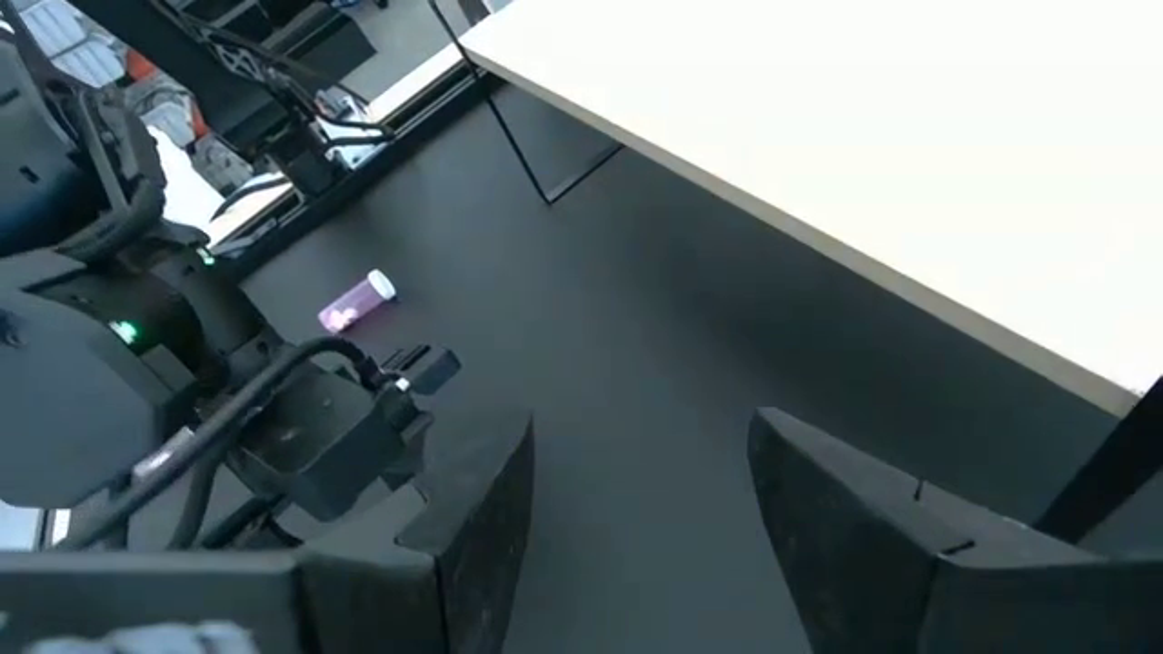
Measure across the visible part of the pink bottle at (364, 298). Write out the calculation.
True size ≈ 6.8 cm
Endpoints: (327, 328), (388, 279)
Size in the image = √((388 − 327)² + (328 − 279)²) = 78 px
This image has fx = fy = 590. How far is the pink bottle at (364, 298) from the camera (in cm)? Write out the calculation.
Distance from the camera = focal length × true size ÷ size in the image = 590 × 6.8 ÷ 78 = 51.4 cm
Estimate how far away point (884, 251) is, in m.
0.172
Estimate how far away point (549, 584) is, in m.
0.307
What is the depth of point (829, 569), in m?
0.077
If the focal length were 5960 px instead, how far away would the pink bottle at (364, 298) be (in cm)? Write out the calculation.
Distance from the camera = focal length × true size ÷ size in the image = 5960 × 6.8 ÷ 78 = 519.6 cm
